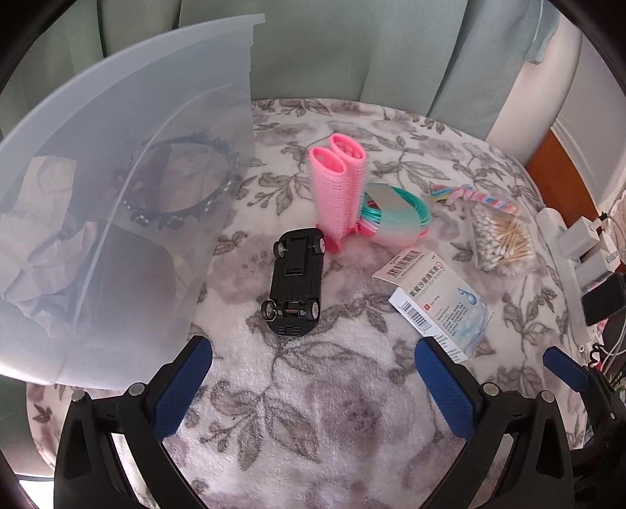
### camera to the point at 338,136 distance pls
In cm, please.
9.8

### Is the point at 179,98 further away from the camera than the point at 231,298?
No.

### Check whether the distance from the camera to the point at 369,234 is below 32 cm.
Yes.

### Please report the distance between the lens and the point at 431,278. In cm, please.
15.1

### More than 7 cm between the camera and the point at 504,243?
Yes.

